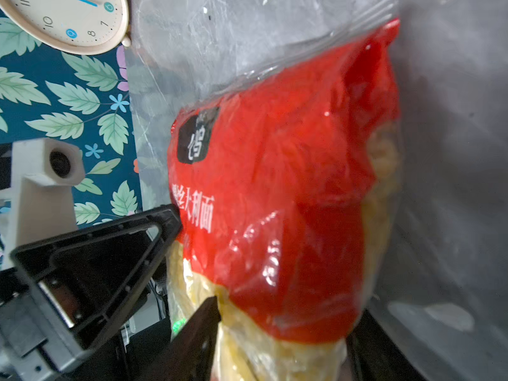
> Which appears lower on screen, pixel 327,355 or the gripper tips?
pixel 327,355
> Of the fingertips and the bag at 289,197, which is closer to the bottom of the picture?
the fingertips
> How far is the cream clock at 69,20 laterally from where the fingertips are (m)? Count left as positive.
0.260
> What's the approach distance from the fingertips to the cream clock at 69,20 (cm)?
26.6
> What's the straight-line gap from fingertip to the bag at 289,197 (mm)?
55
